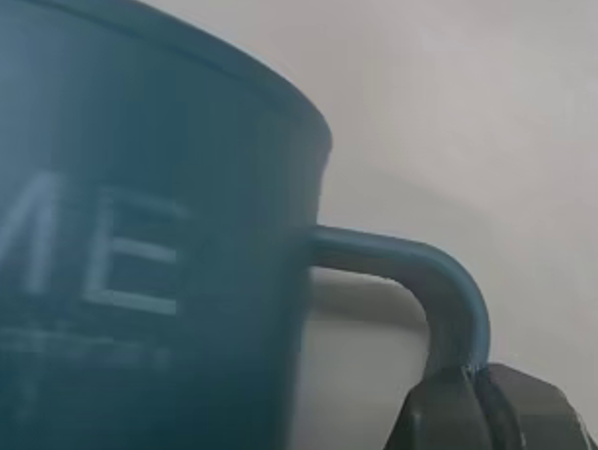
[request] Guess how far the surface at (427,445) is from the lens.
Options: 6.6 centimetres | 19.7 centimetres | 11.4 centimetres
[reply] 6.6 centimetres
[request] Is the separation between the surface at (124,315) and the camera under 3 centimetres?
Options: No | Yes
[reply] No
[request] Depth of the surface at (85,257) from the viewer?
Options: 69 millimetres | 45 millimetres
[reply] 69 millimetres
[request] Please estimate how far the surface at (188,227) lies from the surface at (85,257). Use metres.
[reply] 0.009 metres
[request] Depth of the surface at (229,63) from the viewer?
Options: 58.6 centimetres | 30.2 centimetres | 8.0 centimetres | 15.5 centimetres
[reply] 8.0 centimetres
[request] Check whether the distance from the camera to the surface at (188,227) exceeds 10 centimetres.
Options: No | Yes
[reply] No
